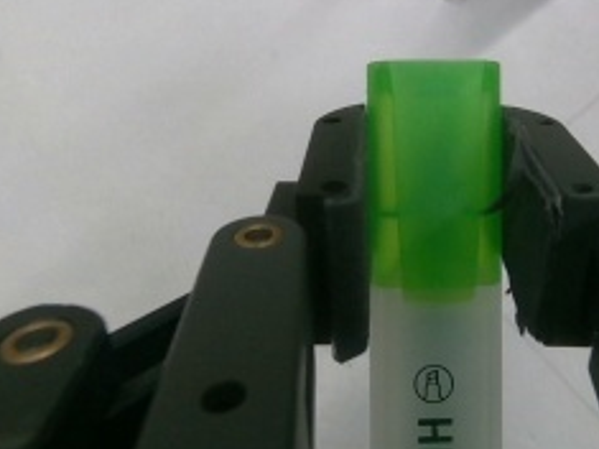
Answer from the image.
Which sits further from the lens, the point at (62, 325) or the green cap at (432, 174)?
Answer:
the green cap at (432, 174)
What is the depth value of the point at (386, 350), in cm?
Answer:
10.7 cm
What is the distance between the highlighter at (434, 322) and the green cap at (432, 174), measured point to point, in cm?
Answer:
2.8 cm
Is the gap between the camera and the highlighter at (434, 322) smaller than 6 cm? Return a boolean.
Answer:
false
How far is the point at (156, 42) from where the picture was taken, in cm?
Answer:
24.8 cm
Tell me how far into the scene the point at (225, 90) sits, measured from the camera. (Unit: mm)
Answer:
237 mm
